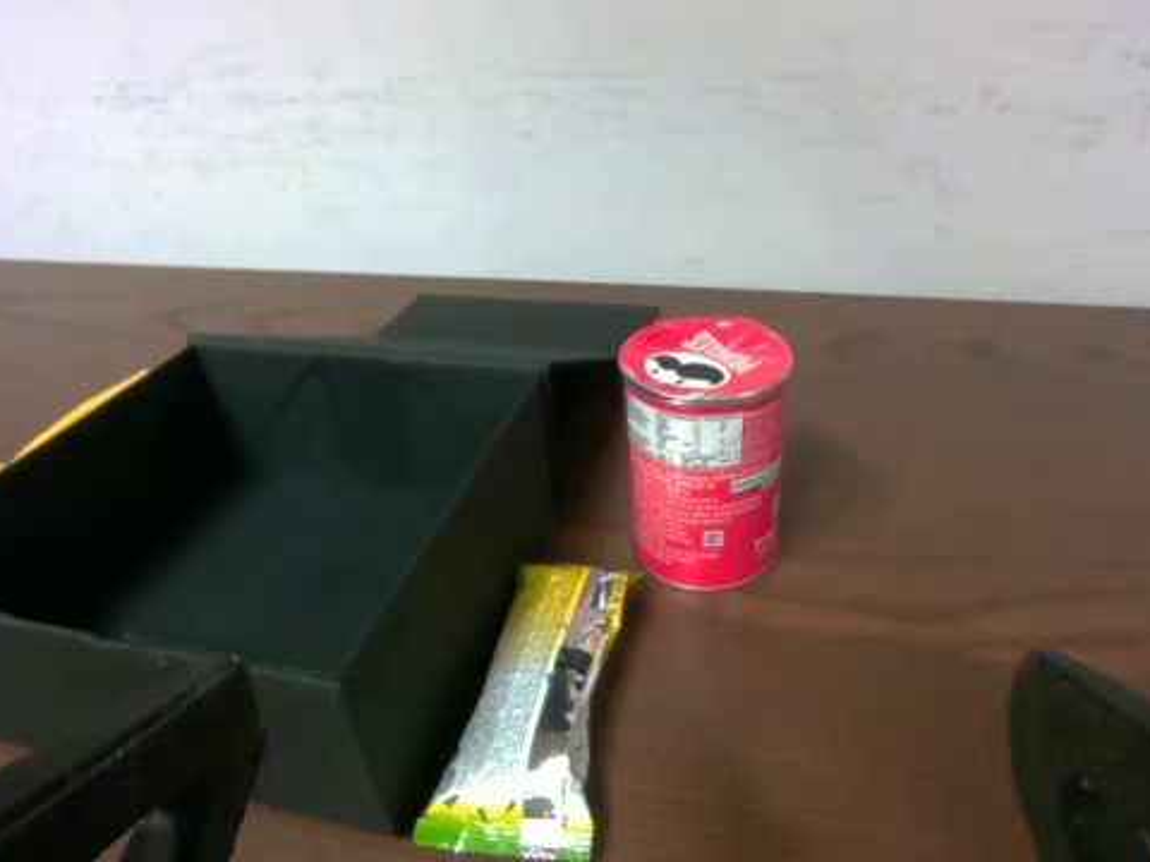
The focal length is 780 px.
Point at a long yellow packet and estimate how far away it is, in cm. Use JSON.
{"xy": [509, 810], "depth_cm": 24.9}
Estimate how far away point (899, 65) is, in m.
0.523
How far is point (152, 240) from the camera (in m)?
0.757
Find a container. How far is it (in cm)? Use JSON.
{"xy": [705, 367], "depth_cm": 31.3}
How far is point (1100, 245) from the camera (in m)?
0.548
